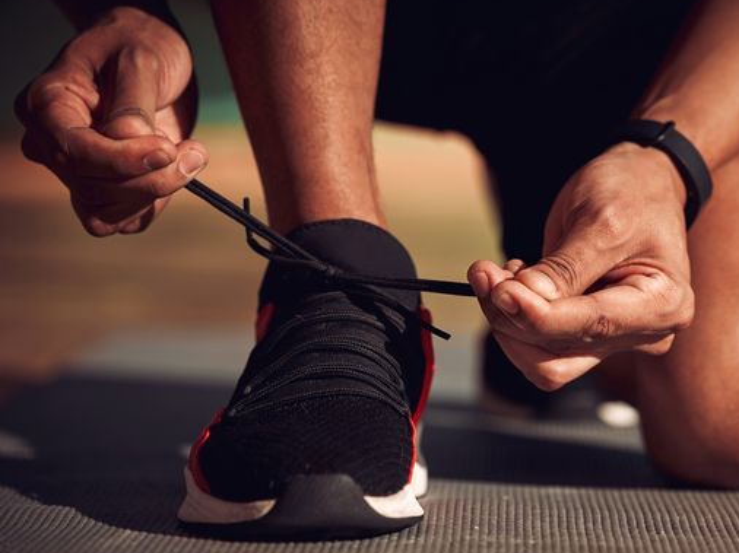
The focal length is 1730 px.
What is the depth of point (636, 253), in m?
0.786
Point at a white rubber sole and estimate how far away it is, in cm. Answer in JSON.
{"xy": [257, 509], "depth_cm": 74.9}
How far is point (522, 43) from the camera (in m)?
1.050
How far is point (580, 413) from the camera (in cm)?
115.8
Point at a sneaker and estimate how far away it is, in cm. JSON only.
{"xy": [322, 403], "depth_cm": 77.6}
